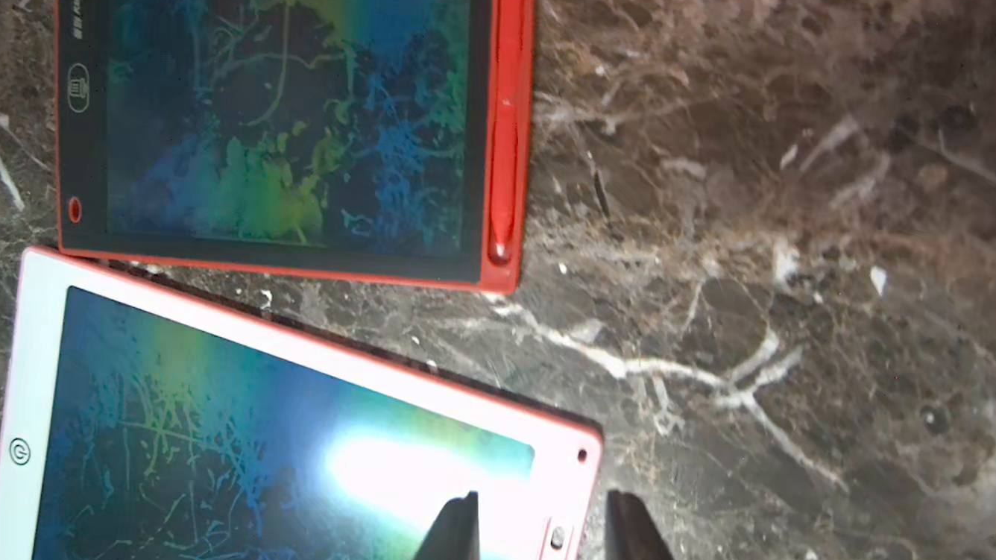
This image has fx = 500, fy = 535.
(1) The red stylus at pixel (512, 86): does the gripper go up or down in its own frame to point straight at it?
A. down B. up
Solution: B
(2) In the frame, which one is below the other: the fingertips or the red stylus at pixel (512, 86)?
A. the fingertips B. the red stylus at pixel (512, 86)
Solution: A
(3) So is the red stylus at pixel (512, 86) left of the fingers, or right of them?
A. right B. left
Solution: B
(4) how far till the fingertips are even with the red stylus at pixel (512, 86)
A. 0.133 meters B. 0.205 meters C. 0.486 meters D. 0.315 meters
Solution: A
